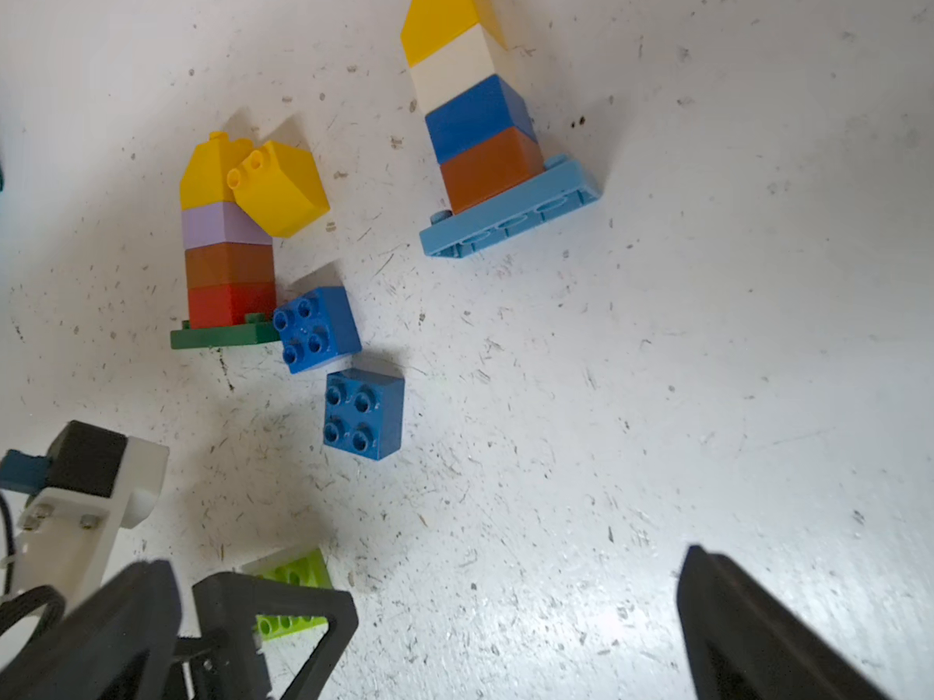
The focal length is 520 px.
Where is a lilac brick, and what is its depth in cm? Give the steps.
Location: (216, 223)
Edges: (183, 226), (254, 222)
Apparent size = √((254 - 183)² + (226 - 222)²) = 71 px
Actual size ≈ 3.8 cm
Distance = focal length × actual size / apparent size = 520 × 3.8 / 71 = 27.8 cm
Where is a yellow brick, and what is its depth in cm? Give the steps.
Location: (274, 181)
Edges: (245, 211), (315, 164)
Apparent size = √((315 - 245)² + (211 - 164)²) = 84 px
Actual size ≈ 4.2 cm
Distance = focal length × actual size / apparent size = 520 × 4.2 / 84 = 26.0 cm
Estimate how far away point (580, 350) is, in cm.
20.8
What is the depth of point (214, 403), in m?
0.310
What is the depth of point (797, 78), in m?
0.174
